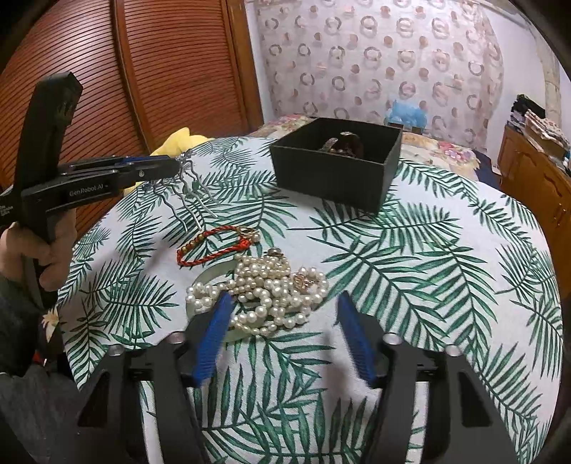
(1) Depth of point (x=451, y=289) from the viewer?
Solution: 5.4 in
(2) Please give distance of point (x=258, y=92) from point (x=193, y=333).
Solution: 99.0 in
(3) how far point (x=438, y=260) from point (x=451, y=289)
Solution: 1.2 in
(4) What's the depth to point (x=365, y=282)?
Solution: 6.3 in
(5) What's the distance to point (x=438, y=260) from the camera position?
Solution: 6.3 in
